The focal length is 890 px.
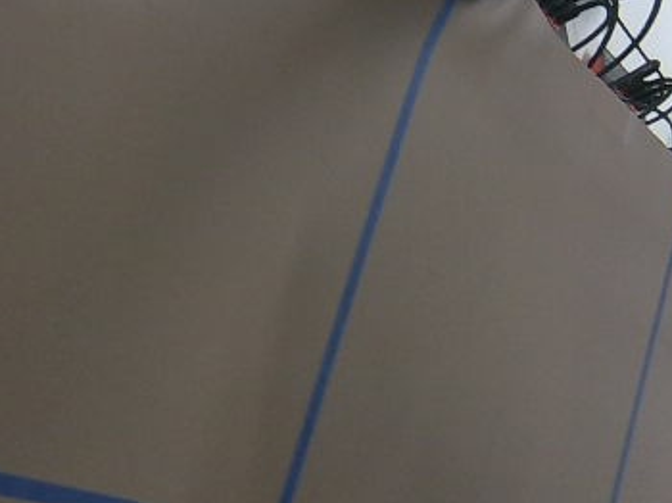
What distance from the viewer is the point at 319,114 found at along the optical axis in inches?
19.65

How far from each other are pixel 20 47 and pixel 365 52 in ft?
0.72

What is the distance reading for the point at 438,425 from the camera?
0.62 metres

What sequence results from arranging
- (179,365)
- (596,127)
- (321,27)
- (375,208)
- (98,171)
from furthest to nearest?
(596,127) → (375,208) → (321,27) → (179,365) → (98,171)

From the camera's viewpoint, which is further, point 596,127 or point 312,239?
point 596,127

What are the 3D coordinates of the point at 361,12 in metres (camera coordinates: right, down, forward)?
(0.015, -0.139, 0.513)

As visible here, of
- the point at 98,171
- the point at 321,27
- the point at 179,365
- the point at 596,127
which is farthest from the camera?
the point at 596,127

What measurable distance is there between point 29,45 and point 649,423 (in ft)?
2.21

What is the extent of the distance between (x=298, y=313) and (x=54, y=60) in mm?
205

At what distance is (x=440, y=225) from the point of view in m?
0.59

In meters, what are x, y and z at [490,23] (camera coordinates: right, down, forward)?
(0.102, -0.151, 0.593)

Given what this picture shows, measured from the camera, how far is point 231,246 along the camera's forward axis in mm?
468

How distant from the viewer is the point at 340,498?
557mm

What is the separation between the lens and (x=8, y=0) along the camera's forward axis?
357mm

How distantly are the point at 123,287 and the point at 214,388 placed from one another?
0.276 feet

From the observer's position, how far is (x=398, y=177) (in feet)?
1.81

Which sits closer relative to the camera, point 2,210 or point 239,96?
point 2,210

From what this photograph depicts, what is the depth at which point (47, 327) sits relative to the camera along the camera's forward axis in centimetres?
39.4

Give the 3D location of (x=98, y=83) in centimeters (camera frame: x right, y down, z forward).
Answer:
(-10.8, -7.6, 39.5)

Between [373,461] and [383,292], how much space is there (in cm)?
10.8

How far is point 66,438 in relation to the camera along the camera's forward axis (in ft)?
1.35

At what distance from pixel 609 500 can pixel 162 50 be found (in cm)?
59.0

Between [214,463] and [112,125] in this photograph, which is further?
[214,463]
